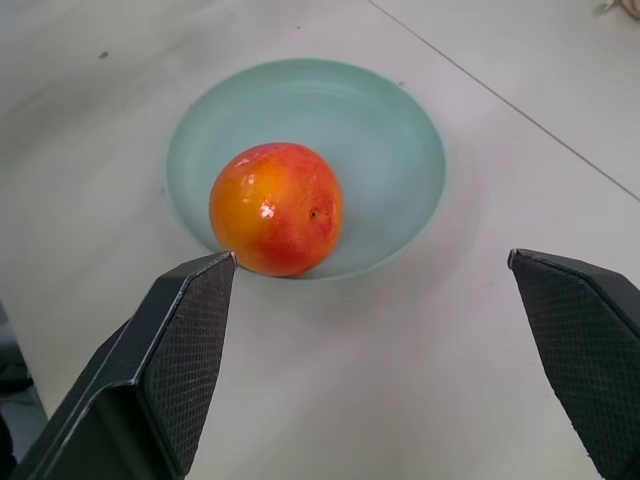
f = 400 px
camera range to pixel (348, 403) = 8.8 in.
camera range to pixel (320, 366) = 9.1 in.
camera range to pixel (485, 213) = 11.4 in.
